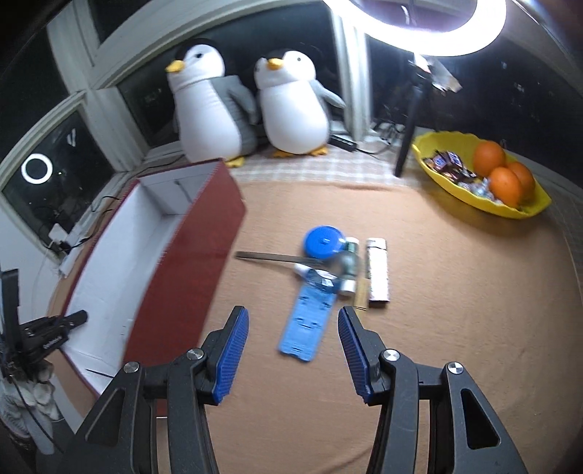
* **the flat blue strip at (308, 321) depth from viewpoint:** 8.9 in.
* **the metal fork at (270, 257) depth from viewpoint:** 11.0 in.
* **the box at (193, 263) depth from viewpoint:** 8.9 in.
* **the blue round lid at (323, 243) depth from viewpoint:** 10.6 in.
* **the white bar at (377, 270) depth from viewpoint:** 9.4 in.
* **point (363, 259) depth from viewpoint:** 10.3 in.
